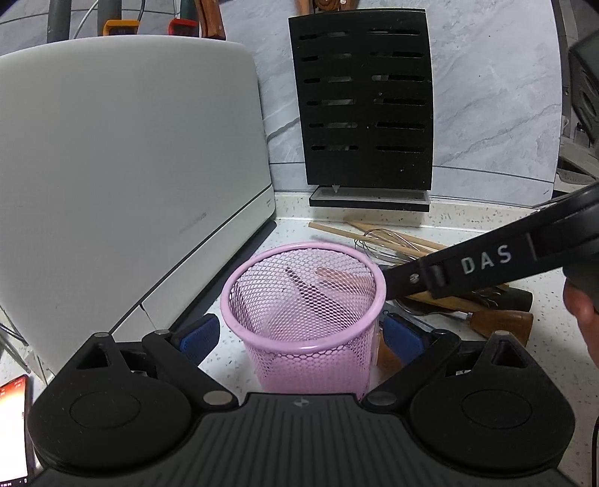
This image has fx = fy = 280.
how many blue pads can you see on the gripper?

Two blue pads

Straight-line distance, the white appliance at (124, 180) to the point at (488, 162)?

42.2cm.

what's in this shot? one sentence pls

A black gripper with blue pads is positioned around a pink basket on a speckled countertop, with a white appliance, a black slotted holder and some utensils behind it.

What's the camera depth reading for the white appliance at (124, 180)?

17.0cm.

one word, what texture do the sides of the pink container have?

Mesh

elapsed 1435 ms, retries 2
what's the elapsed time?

1435 ms

